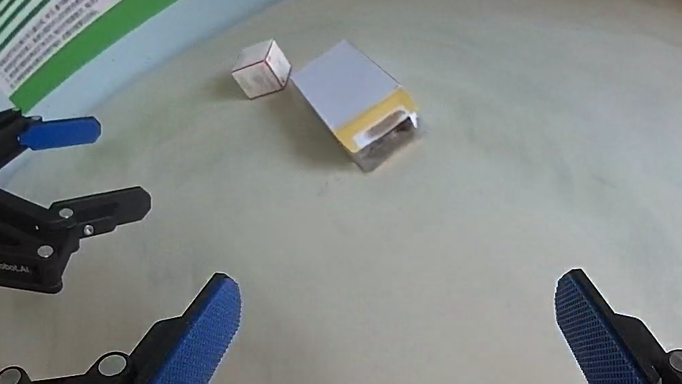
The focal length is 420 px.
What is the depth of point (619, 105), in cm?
26.8
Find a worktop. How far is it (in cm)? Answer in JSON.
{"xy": [596, 164], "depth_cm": 24.8}
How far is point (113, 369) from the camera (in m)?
0.06
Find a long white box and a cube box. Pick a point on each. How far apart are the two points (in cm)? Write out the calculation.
Long white box: pixel (355, 103), depth: about 29.8 cm
Cube box: pixel (261, 69), depth: about 38.2 cm
Gap in the image plane: about 11.2 cm
Depth gap = 38.2 - 29.8 = 8.4 cm
Straight-line distance = sqrt(gap in the image plane^2 + depth gap^2) = sqrt(11.2^2 + 8.4^2) = 14.0 cm
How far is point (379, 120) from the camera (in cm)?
28.0
